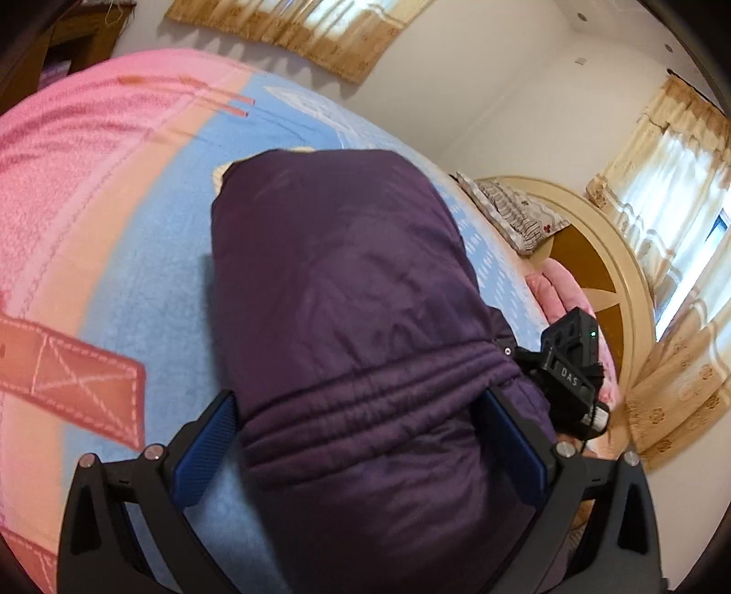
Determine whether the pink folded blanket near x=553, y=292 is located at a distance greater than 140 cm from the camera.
no
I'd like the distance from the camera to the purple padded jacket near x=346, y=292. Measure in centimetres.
9.9
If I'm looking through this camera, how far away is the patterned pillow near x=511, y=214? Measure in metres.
1.169
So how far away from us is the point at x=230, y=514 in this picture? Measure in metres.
0.093
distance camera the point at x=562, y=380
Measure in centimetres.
17.0
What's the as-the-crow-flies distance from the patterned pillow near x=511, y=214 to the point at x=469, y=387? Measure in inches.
54.3
